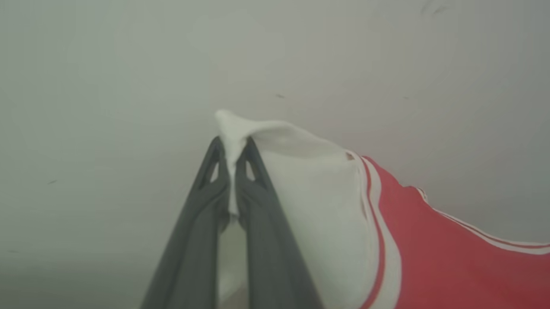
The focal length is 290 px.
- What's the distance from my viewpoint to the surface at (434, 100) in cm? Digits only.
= 26.2
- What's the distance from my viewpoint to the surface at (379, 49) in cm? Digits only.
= 23.5
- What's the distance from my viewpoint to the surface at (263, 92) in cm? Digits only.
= 24.4
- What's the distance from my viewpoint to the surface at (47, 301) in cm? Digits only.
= 35.9
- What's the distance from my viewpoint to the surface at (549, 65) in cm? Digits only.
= 25.6
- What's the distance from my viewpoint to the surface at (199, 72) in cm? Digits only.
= 22.9
